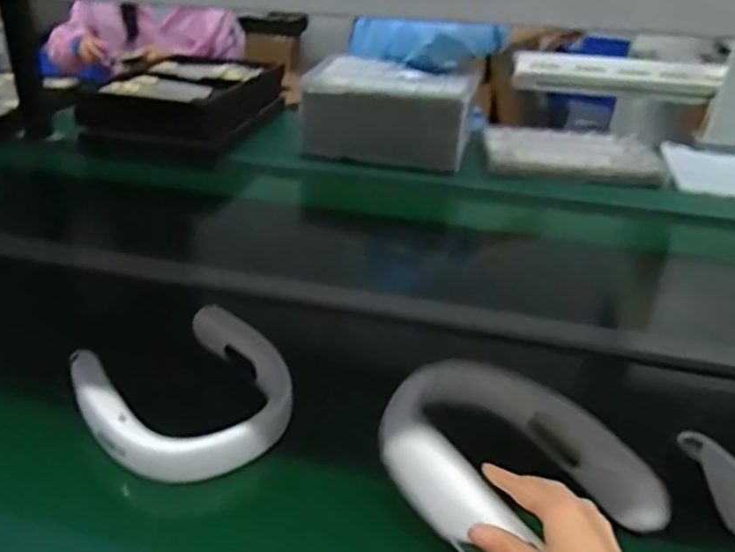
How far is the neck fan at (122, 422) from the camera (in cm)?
66.2
